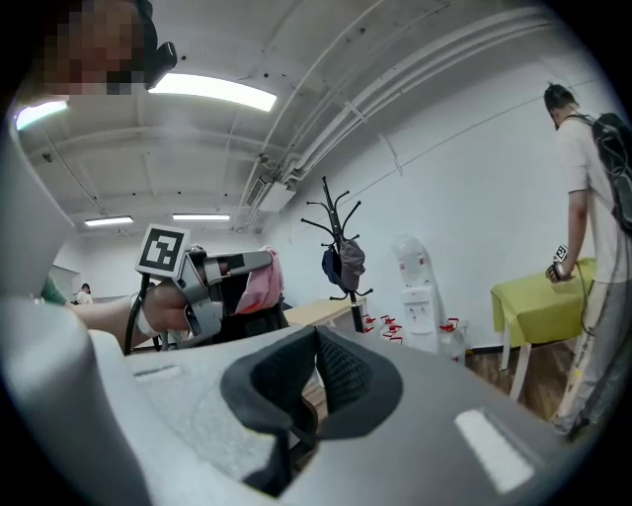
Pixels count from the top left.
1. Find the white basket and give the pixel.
Not visible
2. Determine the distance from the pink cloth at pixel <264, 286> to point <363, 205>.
1.95 meters
